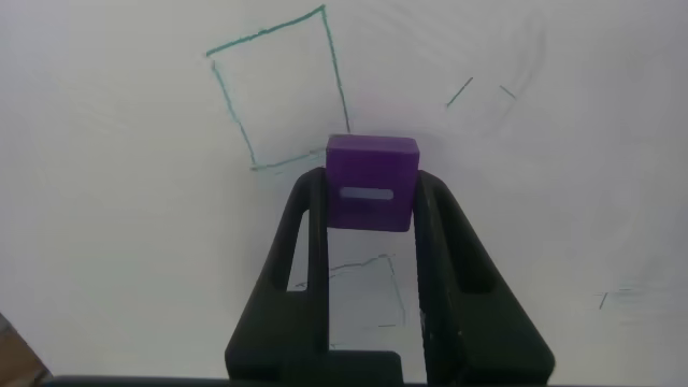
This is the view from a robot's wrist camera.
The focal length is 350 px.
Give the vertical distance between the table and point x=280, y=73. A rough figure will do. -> Its height is 0 inches.
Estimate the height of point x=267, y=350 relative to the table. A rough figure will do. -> Its height is 4 inches.
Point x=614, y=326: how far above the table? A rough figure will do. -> Its height is 0 inches.
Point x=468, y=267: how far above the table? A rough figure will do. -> Its height is 3 inches.
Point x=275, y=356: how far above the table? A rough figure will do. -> It's 4 inches up.
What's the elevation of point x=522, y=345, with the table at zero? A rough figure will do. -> Its height is 4 inches.
